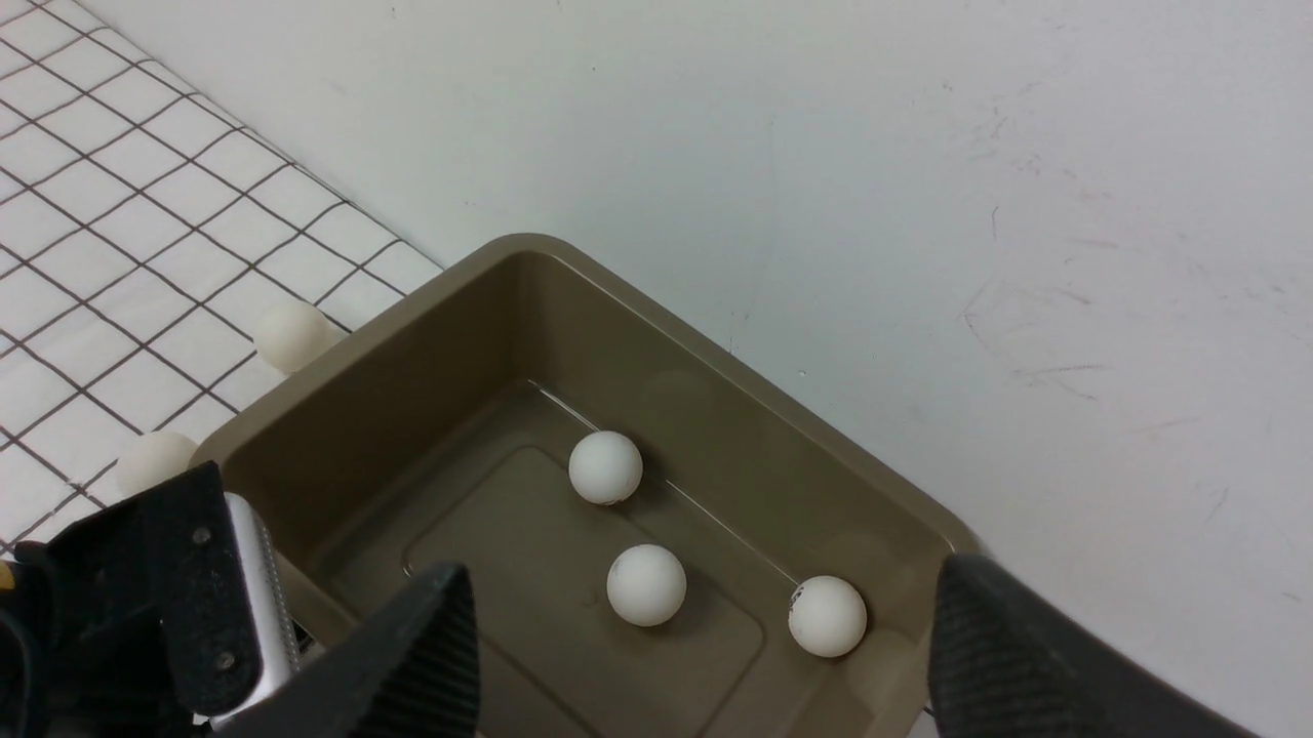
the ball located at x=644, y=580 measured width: 39 mm
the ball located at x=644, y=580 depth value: 463 mm
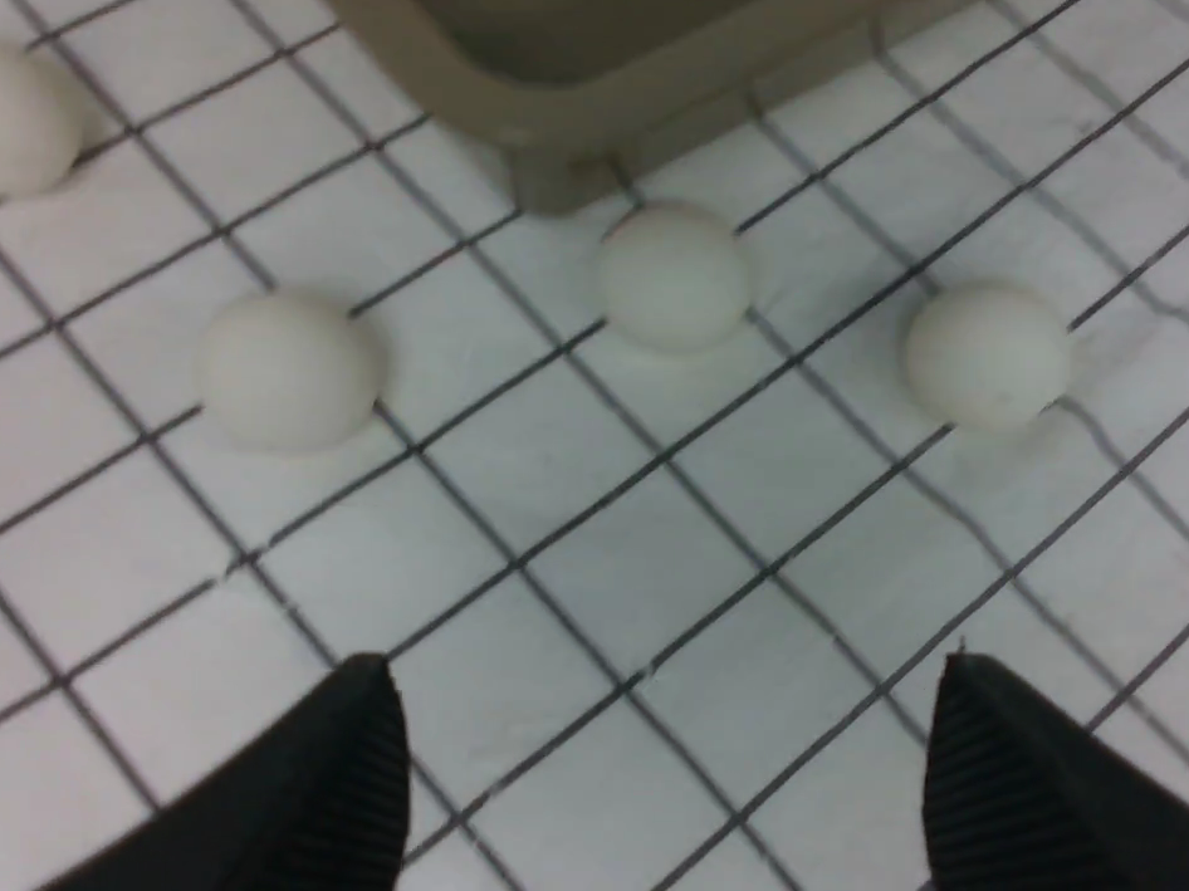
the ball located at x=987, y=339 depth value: 288 mm
